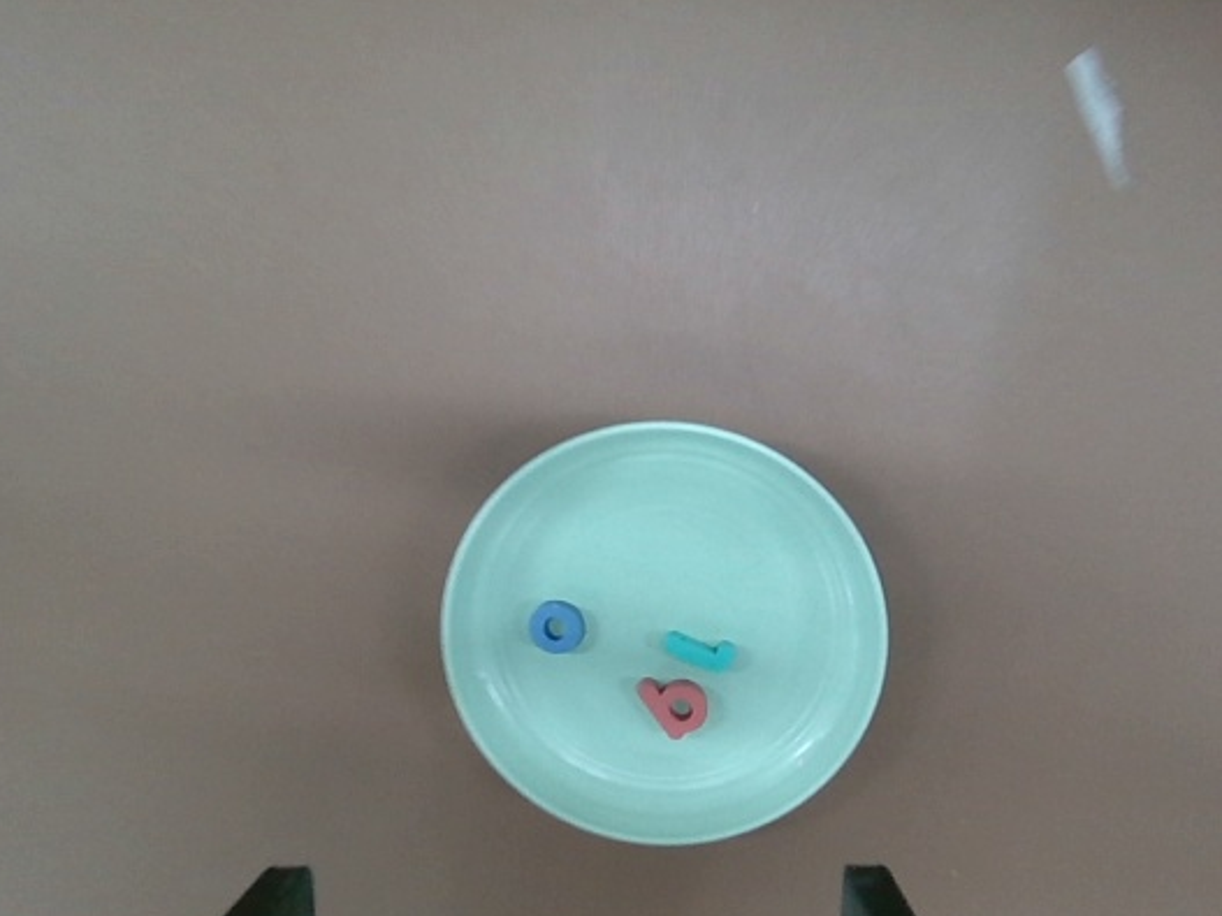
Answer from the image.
What horizontal direction, left or right, takes the green plate at pixel 689,529 to the white scrap in this picture? right
Is the green plate at pixel 689,529 broader than 10 centimeters? Yes or no? yes
Tell me whether the white scrap needs to go down or up in the image to reach the green plate at pixel 689,529. down
